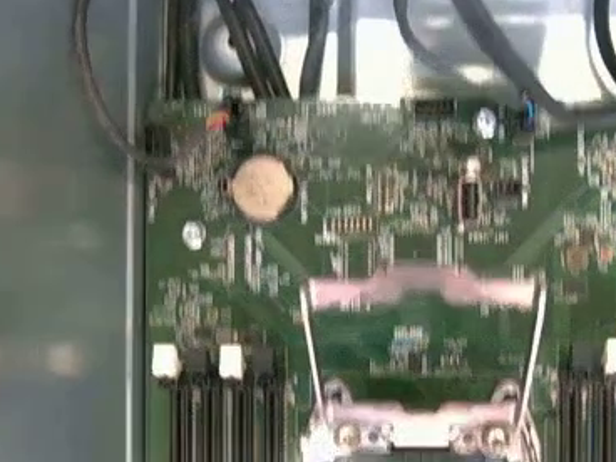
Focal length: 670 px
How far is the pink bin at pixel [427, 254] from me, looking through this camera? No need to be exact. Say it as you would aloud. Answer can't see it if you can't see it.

can't see it

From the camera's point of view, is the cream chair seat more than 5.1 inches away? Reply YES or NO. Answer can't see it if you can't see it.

can't see it

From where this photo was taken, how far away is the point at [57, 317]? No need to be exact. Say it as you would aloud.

seven inches

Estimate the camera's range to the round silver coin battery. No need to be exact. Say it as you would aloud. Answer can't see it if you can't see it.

eight inches

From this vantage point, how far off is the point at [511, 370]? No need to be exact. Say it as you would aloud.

eight inches

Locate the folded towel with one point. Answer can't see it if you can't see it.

can't see it

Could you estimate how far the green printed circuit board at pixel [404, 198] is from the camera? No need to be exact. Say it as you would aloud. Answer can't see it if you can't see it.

eight inches

